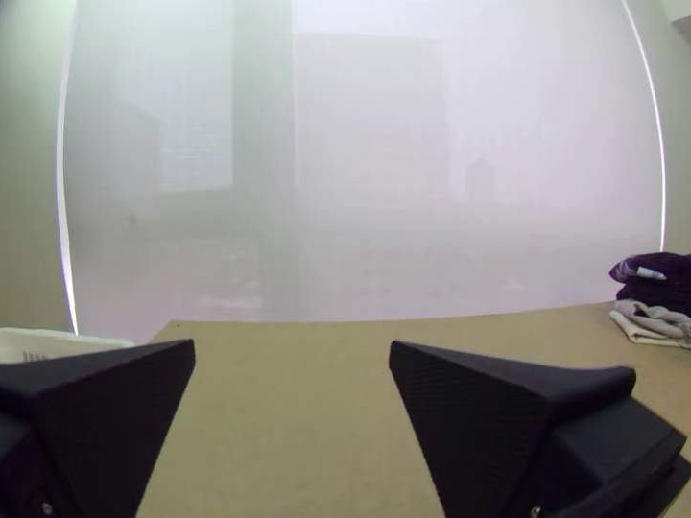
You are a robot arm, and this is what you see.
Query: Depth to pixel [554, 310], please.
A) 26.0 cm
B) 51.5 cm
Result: B
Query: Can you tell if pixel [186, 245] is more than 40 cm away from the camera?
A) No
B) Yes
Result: B
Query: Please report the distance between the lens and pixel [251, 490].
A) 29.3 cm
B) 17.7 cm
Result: B
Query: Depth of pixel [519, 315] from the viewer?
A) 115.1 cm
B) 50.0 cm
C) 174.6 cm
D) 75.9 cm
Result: B
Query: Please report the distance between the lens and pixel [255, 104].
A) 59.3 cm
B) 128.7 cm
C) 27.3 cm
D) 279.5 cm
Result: A
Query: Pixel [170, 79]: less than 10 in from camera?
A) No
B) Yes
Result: A
